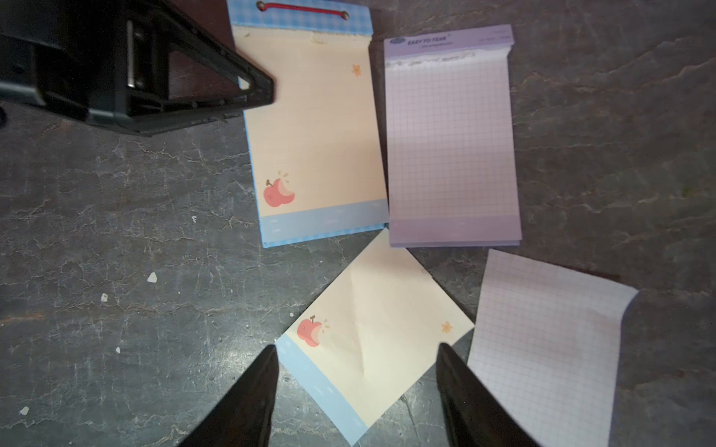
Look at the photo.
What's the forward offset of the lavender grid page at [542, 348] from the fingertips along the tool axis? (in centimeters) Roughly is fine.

roughly 6 centimeters

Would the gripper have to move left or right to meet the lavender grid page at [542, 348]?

right

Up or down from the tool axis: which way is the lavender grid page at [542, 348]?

down

